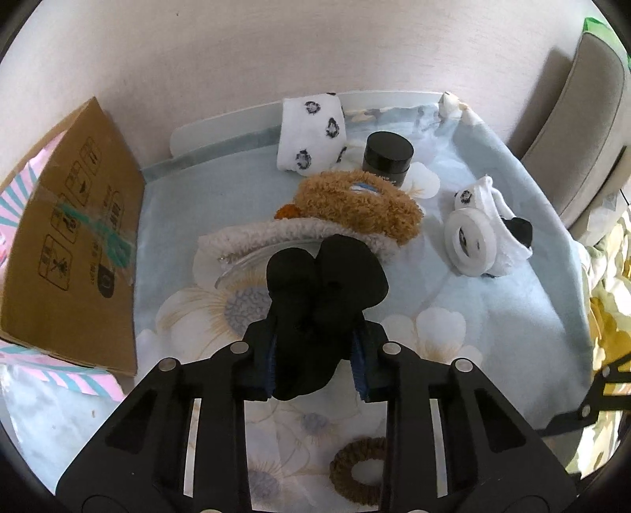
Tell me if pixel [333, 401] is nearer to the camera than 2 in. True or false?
false
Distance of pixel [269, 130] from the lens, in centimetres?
20.1 cm
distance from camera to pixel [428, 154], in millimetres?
212 mm
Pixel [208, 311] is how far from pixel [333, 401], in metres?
0.089 m
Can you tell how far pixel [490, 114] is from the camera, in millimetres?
236 mm
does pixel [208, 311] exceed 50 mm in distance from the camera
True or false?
true
